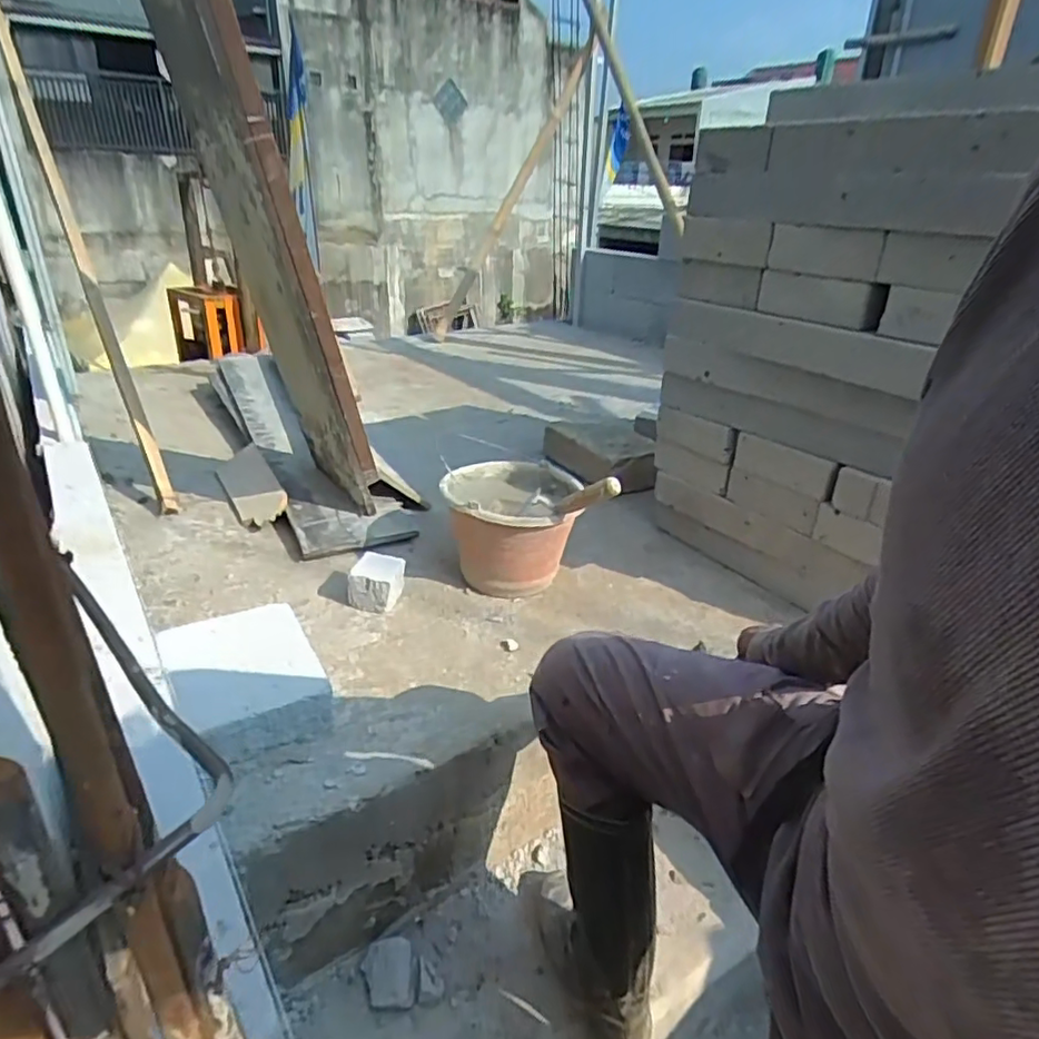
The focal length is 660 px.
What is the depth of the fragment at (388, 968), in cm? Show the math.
Endpoints: (391, 936), (391, 1010)
True size ~ 10.1 cm
Size in the image = 1010 - 936 = 74 px
Distance from the camera = focal length * true size / size in the image = 660 * 10.1 / 74 = 90.1 cm
